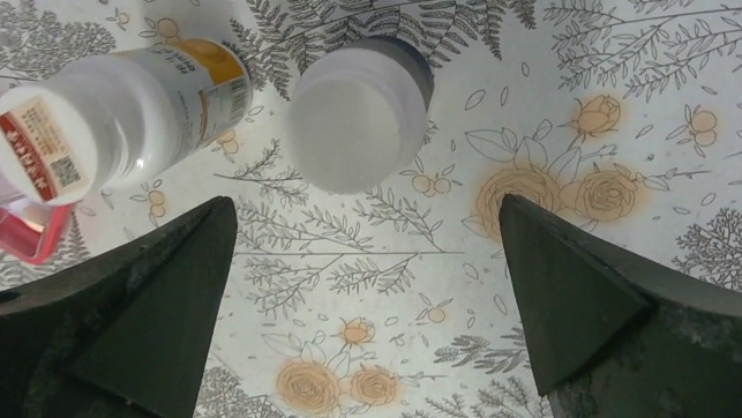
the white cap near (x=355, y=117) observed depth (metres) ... 0.154
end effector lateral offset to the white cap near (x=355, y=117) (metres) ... left: 0.003
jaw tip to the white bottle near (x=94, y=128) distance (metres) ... 0.087
